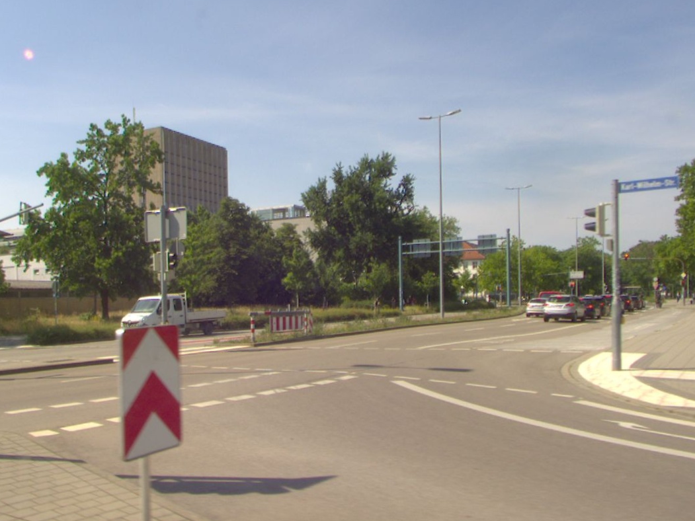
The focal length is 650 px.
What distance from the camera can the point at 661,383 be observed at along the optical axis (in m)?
11.9

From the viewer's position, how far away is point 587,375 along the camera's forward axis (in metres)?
12.8

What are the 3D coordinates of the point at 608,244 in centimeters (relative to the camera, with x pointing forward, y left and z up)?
(1315, -486, 27)

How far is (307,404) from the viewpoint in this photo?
9.36 metres

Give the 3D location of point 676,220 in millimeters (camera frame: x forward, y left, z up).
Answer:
(62387, -28706, 3200)

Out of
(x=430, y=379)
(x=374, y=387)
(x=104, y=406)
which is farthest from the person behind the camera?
(x=430, y=379)

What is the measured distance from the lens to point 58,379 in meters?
12.9

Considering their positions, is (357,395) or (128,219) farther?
(128,219)

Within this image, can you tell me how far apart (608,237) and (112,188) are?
4119cm

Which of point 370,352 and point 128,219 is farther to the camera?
point 128,219

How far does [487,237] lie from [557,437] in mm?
59742

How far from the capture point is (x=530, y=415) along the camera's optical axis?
9114 millimetres

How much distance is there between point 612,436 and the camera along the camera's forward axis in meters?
8.07

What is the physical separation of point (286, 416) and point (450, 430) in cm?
214

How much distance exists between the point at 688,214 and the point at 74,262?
52118 mm

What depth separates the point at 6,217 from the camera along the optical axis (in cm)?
2594

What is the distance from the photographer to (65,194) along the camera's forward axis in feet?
144

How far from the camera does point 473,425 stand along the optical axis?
8.29m

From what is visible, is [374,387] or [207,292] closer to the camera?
[374,387]

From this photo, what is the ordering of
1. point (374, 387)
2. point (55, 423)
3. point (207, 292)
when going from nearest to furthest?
point (55, 423), point (374, 387), point (207, 292)

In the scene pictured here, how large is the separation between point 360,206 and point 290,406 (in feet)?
225

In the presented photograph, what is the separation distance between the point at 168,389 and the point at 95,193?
160 feet

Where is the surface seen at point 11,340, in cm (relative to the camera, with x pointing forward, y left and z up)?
(3139, 1732, -390)
